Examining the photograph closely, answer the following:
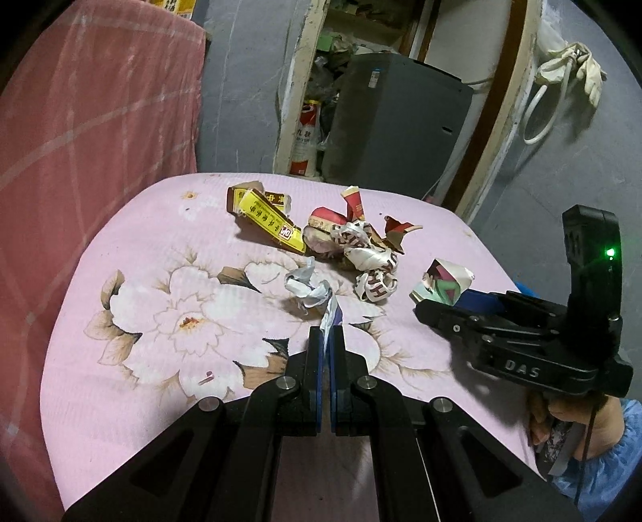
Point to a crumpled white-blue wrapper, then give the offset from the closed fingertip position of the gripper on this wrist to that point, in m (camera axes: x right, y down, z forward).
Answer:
(309,287), offset (-0.007, -0.026, 0.000)

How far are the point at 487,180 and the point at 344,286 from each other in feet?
2.894

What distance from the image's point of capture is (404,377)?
12.1cm

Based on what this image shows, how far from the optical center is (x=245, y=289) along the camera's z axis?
0.150m

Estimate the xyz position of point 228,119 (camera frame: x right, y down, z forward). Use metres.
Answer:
(-0.231, -0.372, 0.489)

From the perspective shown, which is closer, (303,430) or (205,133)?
(303,430)

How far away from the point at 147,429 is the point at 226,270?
0.115m

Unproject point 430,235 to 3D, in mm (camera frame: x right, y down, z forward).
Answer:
(125, -40, 264)

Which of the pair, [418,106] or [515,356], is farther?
[418,106]

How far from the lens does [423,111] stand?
85.6 centimetres

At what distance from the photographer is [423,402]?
0.071 meters

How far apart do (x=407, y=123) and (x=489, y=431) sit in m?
1.117

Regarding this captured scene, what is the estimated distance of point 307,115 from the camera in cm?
127.9

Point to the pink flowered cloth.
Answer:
(141, 249)

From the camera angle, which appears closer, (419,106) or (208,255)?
(208,255)

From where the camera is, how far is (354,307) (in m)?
0.160

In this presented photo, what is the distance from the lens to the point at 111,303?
0.110 metres

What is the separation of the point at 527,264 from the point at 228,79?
1074 mm

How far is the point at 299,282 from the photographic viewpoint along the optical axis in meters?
0.132
